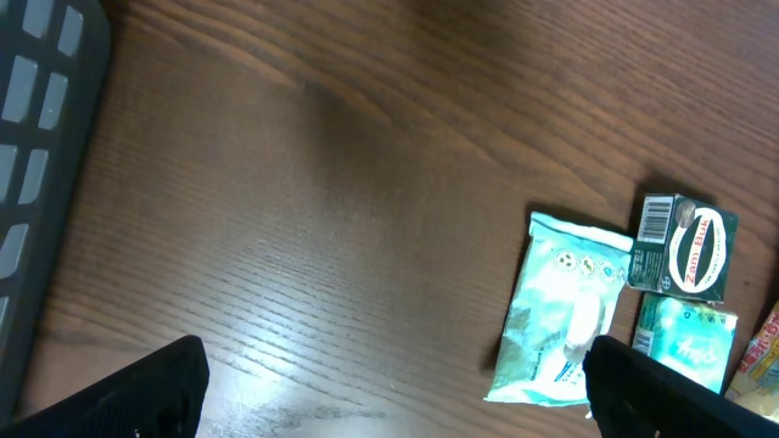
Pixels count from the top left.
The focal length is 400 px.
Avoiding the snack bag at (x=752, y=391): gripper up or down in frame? up
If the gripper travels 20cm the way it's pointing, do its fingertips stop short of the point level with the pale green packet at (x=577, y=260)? nope
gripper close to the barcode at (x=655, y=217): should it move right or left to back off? left
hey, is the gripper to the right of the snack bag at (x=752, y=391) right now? nope
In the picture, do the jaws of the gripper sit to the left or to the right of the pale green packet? left
